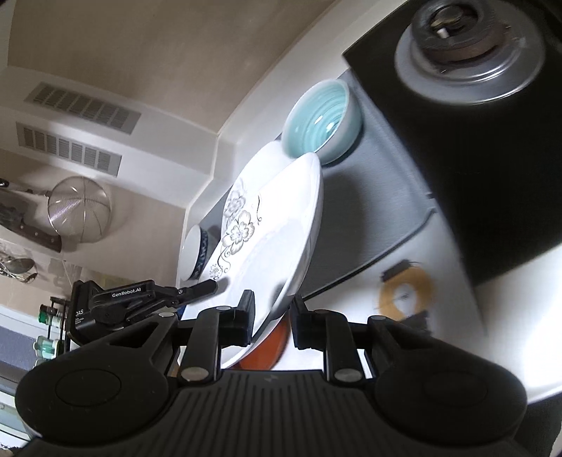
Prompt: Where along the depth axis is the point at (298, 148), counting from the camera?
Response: 34.0 cm

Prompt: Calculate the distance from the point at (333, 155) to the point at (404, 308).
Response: 18.2 cm

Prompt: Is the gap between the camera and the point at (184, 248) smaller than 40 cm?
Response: no

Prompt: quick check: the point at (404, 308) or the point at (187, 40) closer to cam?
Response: the point at (404, 308)

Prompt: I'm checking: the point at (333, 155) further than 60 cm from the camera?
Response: no

